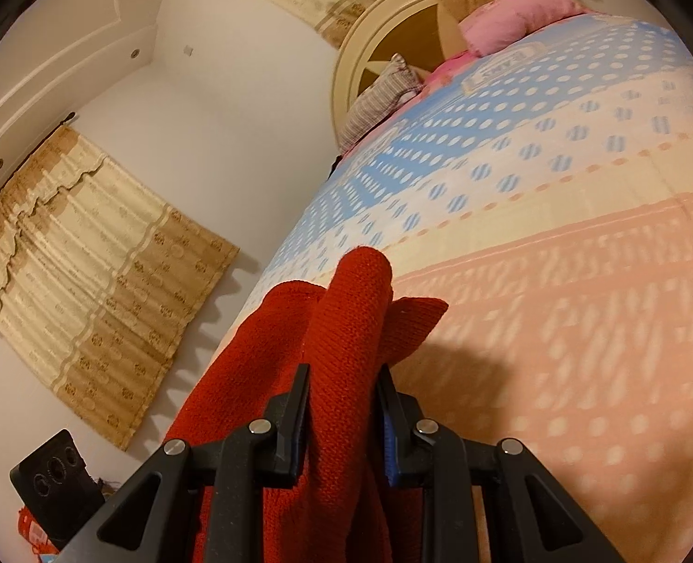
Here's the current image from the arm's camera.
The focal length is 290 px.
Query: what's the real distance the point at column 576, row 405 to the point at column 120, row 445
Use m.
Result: about 1.984 metres
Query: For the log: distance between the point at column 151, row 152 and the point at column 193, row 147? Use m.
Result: about 0.331 metres
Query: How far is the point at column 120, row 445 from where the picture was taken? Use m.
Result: about 1.097 metres
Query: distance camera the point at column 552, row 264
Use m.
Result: about 0.171 metres
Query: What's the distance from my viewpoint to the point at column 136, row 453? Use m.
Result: about 1.149 metres
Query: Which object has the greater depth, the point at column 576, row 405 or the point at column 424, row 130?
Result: the point at column 424, row 130
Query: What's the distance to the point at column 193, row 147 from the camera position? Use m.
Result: about 1.750 metres
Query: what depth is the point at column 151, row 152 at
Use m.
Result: about 1.550 metres
